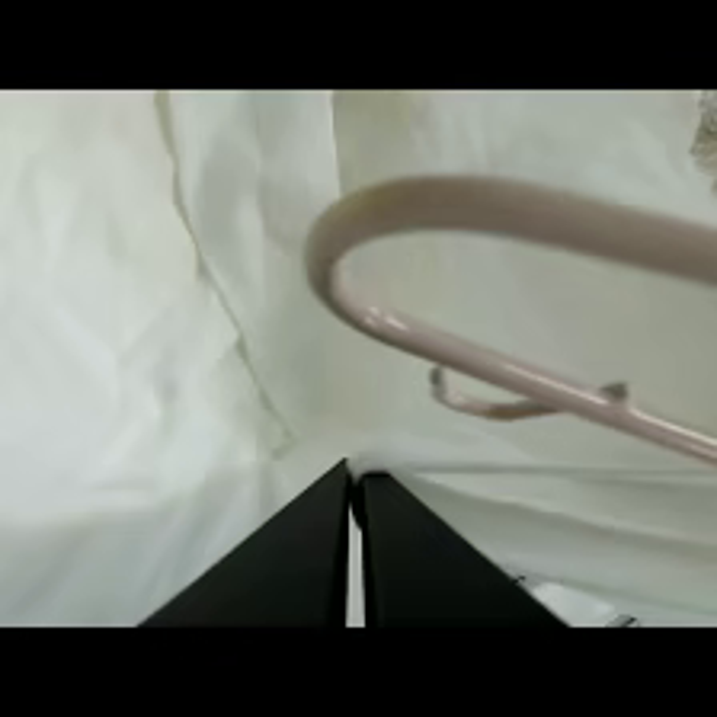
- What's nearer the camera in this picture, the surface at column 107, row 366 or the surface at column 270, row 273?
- It's the surface at column 107, row 366.
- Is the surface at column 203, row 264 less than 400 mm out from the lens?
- yes
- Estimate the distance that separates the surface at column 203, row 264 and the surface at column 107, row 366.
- I'd say 46 mm.
